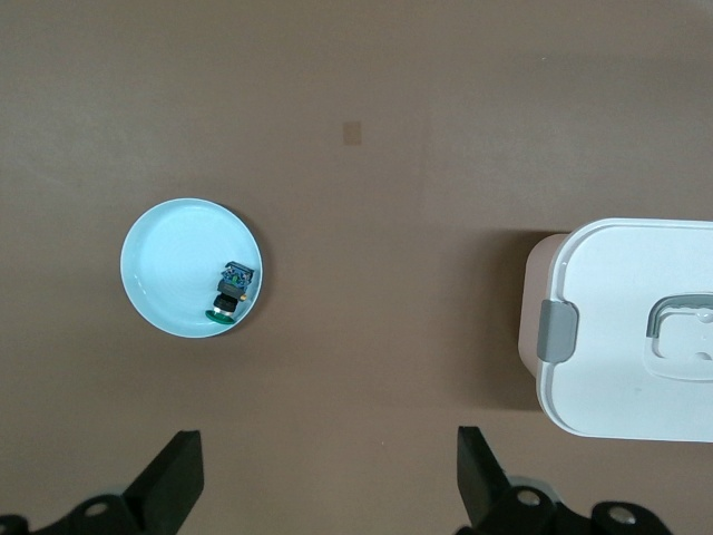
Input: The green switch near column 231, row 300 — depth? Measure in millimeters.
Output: 564 mm.
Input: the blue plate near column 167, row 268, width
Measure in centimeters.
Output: 19 cm.
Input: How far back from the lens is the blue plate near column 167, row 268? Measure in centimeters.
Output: 58 cm.
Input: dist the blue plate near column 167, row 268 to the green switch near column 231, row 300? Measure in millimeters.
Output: 101 mm.
